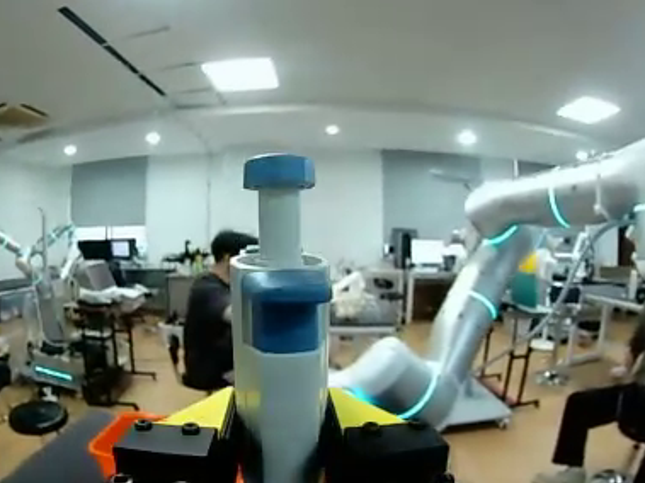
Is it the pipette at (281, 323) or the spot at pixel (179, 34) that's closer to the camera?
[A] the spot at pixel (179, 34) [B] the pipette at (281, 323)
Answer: B
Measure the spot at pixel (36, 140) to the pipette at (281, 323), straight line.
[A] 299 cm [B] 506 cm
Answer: B
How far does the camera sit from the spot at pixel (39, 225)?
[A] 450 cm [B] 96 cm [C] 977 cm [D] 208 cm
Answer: A
